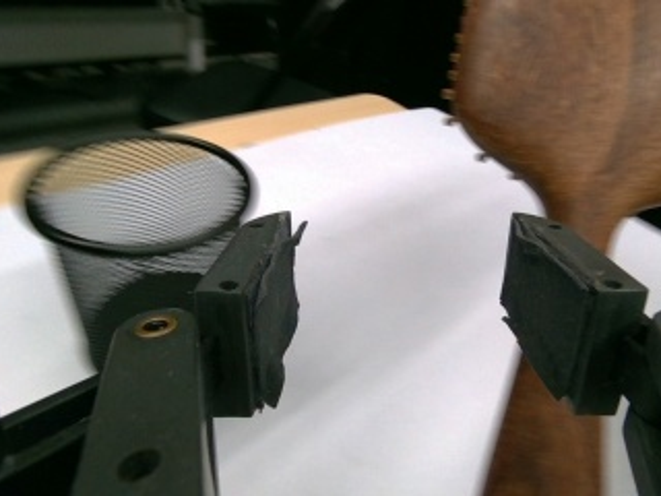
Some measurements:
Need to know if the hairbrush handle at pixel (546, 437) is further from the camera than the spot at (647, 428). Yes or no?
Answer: yes
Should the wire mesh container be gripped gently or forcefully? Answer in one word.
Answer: Gently
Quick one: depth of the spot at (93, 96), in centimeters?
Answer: 180.7cm
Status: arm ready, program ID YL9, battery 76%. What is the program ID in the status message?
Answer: The program ID is YL9.
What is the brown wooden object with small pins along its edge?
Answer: It looks like a wooden hairbrush.
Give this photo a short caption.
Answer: Gripper above a white tabletop
